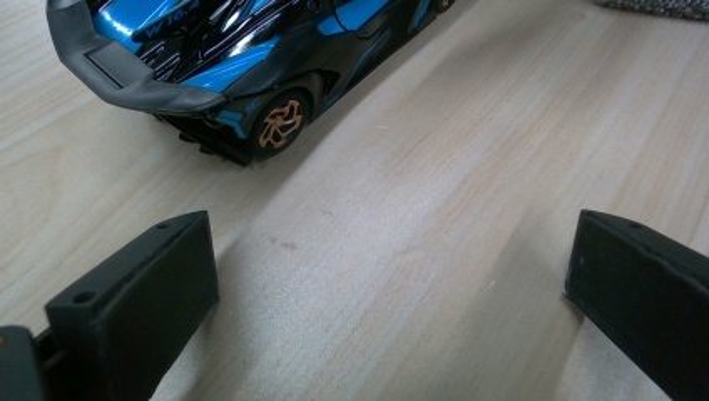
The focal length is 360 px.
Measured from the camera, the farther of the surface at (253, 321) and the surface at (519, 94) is the surface at (519, 94).
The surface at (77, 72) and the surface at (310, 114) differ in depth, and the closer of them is the surface at (77, 72).
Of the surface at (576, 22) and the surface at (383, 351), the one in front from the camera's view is the surface at (383, 351).
